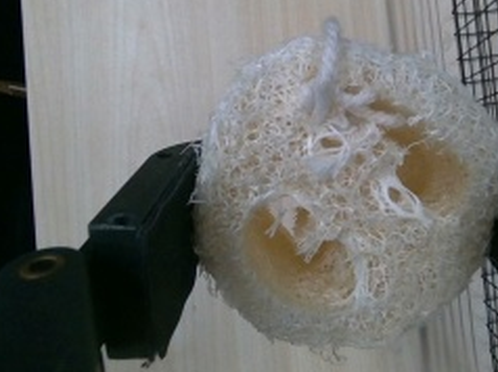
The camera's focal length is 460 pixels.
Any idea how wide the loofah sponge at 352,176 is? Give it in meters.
Best guess: 0.050 meters.
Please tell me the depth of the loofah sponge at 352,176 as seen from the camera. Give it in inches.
Around 2.7 inches.
